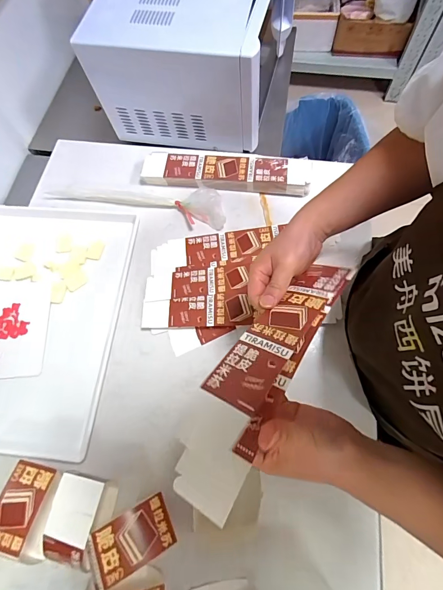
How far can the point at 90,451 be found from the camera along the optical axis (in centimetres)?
60.0

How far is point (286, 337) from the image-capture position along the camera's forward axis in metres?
0.377

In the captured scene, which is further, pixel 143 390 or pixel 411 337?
pixel 143 390

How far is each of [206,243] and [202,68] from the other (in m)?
0.317

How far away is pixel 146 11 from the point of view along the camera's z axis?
0.539 m

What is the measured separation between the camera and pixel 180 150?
754mm

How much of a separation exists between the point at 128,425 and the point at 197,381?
0.129 metres

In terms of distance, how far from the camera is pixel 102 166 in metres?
0.737

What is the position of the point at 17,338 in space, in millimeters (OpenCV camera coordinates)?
(-361, 66, 657)

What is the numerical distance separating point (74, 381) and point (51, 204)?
367 millimetres

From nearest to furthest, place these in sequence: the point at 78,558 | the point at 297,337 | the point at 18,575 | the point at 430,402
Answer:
the point at 430,402, the point at 297,337, the point at 78,558, the point at 18,575

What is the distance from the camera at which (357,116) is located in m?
1.068

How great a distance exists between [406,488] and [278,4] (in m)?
0.892

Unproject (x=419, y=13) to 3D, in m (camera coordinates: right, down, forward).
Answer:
(0.860, -1.225, 1.262)

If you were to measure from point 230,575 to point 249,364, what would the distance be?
0.366 metres

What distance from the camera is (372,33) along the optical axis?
55.90 inches

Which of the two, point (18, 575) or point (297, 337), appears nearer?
point (297, 337)

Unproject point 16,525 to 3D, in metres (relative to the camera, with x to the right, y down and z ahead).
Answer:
(-0.262, 0.285, 0.519)

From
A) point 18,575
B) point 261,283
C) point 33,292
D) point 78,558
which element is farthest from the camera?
point 33,292

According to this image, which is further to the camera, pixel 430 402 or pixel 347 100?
pixel 347 100

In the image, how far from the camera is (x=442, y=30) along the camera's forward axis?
128.6 centimetres

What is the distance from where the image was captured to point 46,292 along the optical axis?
0.670 metres

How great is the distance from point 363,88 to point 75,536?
2.105 meters
